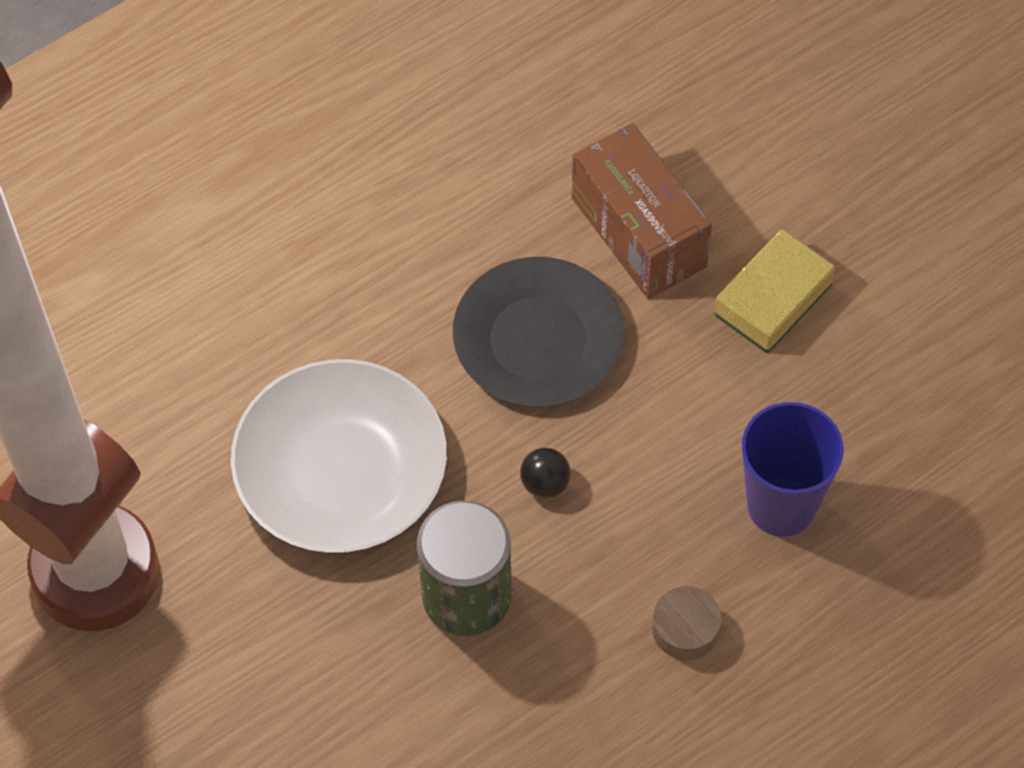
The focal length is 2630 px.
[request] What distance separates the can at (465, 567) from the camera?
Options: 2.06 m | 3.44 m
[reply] 2.06 m
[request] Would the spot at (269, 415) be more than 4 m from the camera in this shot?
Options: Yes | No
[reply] No
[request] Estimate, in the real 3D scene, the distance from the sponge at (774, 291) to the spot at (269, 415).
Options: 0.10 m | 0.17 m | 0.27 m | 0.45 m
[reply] 0.45 m
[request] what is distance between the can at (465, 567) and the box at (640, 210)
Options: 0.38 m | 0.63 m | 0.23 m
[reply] 0.38 m
